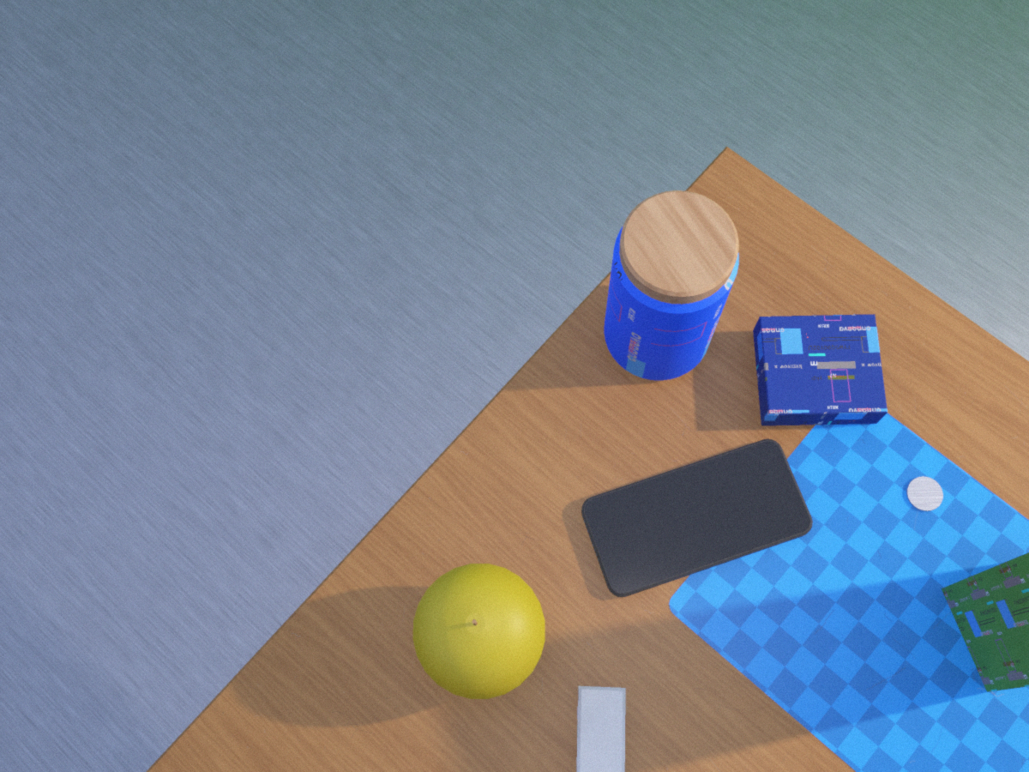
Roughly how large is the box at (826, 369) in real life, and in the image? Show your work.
Actual size: about 8.4 cm
Endpoints: (756, 371), (881, 368)
Size in pixels = sqrt((881 - 756)^2 + (371 - 368)^2) = 125 px
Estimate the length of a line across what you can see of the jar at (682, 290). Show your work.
Actual size: about 7.2 cm
Endpoints: (612, 263), (723, 306)
Size in pixels = sqrt((723 - 612)^2 + (306 - 263)^2) = 119 px
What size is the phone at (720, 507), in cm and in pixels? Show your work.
Actual size: about 14.4 cm
Endpoints: (595, 551), (796, 482)
Size in pixels = sqrt((796 - 595)^2 + (551 - 482)^2) = 213 px
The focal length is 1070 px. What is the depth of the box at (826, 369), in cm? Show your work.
Distance = focal length * actual size / size in pixels = 1070 * 8.4 / 125 = 71.9 cm
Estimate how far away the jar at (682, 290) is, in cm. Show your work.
Distance = focal length * actual size / size in pixels = 1070 * 7.2 / 119 = 64.7 cm
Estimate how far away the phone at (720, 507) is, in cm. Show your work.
Distance = focal length * actual size / size in pixels = 1070 * 14.4 / 213 = 72.3 cm
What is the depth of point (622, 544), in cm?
71.1
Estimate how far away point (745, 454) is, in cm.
72.9
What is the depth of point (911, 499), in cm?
72.1
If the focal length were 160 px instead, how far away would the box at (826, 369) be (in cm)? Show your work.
Distance = focal length * actual size / size in pixels = 160 * 8.4 / 125 = 10.8 cm
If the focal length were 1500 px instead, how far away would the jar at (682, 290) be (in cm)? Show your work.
Distance = focal length * actual size / size in pixels = 1500 * 7.2 / 119 = 90.8 cm
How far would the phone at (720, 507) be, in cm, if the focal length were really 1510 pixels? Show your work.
Distance = focal length * actual size / size in pixels = 1510 * 14.4 / 213 = 102.1 cm
